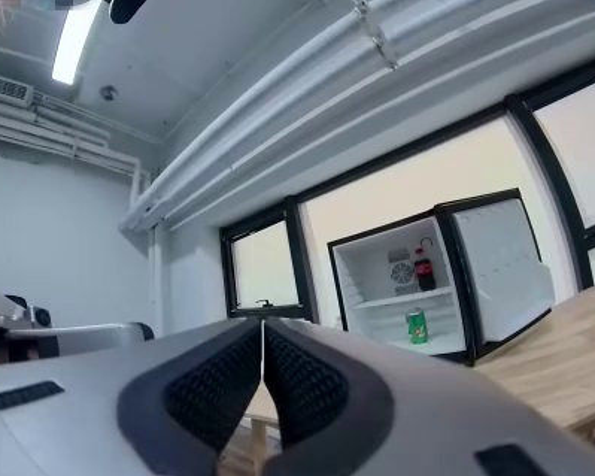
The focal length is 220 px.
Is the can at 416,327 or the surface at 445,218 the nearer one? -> surface at 445,218
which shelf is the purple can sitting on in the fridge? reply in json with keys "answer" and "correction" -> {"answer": "bottom", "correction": "the can is green, not purple"}
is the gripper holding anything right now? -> no, the gripper isn't holding anything.
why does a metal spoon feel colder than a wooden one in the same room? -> metal conducts heat away from your hand faster than wood does.
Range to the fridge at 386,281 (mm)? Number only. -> 935
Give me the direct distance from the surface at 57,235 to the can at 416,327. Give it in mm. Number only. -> 3001
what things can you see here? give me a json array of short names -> ["open mini fridge", "dark bottle with red label", "drink can", "wooden table", "windows", "white pipes", "ceiling light", "gripper"]
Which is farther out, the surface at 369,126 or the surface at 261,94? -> surface at 369,126
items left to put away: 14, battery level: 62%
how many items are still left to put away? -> 14 items
